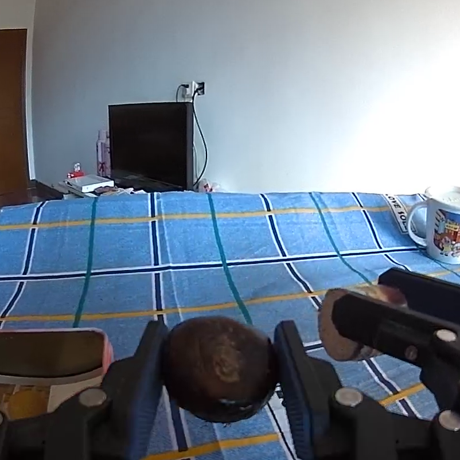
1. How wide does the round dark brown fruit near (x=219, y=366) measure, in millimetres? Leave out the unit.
36
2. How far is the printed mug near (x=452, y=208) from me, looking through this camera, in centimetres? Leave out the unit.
40.0
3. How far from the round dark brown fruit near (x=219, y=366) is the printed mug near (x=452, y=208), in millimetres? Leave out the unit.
443
